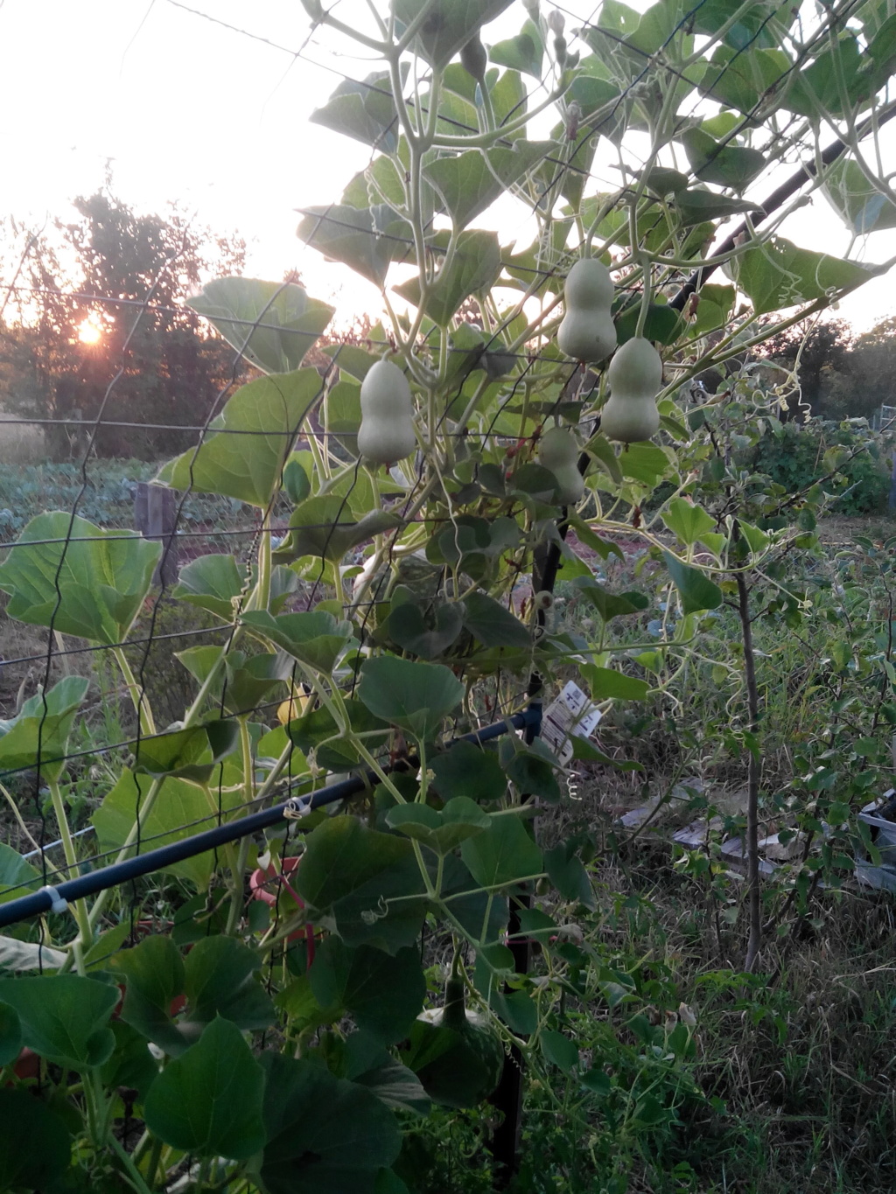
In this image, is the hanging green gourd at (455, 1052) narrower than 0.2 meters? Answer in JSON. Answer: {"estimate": true}
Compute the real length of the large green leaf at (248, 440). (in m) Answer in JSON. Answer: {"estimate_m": 0.23}
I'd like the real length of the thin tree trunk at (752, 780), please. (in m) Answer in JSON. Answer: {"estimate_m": 1.03}
